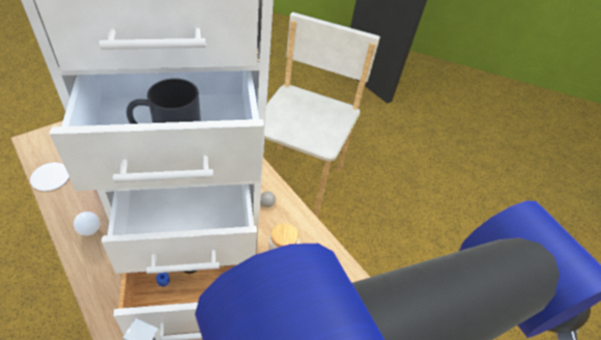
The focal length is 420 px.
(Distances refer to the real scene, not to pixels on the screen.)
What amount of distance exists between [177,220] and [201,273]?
0.473 ft

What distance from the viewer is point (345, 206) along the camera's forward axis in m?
2.341

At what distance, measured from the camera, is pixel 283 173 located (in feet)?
8.066

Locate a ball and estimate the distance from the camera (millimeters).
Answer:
[86, 223], 927 millimeters

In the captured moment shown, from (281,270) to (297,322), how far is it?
0.034 meters

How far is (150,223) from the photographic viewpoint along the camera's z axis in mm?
841

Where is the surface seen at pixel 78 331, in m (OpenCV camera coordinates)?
(-0.956, 0.692, 1.693)

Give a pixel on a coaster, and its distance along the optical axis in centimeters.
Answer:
[49,176], 106.5 centimeters

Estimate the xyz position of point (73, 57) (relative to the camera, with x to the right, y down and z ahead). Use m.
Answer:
(-0.300, -0.148, 0.539)

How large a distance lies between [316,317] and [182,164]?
15.18 inches

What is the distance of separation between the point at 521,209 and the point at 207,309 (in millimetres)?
404

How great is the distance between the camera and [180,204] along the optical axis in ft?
2.897

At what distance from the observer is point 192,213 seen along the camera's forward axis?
0.872 metres

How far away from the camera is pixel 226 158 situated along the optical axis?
57.5 cm

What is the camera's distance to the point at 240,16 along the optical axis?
1.785 ft

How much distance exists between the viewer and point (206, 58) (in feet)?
1.896
